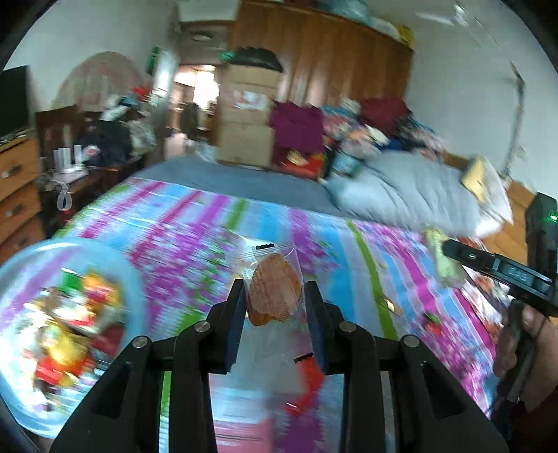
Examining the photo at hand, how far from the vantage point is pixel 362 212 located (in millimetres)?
962

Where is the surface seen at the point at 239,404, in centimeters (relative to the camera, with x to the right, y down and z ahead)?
(-5.6, 24.9, 23.4)

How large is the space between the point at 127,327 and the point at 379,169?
4.249 ft

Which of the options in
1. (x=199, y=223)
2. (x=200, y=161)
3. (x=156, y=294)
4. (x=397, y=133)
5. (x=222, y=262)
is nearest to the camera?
(x=156, y=294)

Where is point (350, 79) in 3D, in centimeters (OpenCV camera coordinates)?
(72.6, -153.1, 165.4)

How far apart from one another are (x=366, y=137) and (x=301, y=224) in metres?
1.256

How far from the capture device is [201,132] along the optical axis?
3.671 meters

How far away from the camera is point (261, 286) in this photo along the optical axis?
0.120m

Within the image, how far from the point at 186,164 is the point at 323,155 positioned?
109.1 centimetres

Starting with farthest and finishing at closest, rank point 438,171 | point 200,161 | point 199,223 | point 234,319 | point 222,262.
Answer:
1. point 200,161
2. point 438,171
3. point 199,223
4. point 222,262
5. point 234,319

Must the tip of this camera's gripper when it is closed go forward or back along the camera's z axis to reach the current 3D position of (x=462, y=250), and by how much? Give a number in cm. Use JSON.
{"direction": "forward", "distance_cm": 2.2}

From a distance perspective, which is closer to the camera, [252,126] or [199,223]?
[199,223]

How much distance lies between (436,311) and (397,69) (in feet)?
7.912

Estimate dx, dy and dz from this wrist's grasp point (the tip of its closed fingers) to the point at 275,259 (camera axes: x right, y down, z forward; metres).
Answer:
(-0.001, -0.018, 0.003)

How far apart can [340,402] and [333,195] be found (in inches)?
37.84

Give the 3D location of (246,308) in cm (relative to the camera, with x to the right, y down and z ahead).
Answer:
(-1.7, 4.0, 10.8)

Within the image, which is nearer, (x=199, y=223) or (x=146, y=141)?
(x=199, y=223)

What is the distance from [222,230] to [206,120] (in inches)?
150.56

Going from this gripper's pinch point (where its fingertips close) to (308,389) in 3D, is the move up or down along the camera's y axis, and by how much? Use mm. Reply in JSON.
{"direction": "down", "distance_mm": 217}

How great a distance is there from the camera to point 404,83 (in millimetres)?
1625

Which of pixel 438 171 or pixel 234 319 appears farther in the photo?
pixel 438 171

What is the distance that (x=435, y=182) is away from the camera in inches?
35.19

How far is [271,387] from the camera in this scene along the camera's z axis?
10.60 inches

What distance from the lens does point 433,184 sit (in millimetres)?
895

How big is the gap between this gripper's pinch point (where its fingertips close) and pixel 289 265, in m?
0.016

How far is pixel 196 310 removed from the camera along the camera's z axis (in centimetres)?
37.3

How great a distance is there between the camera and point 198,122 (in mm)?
3564
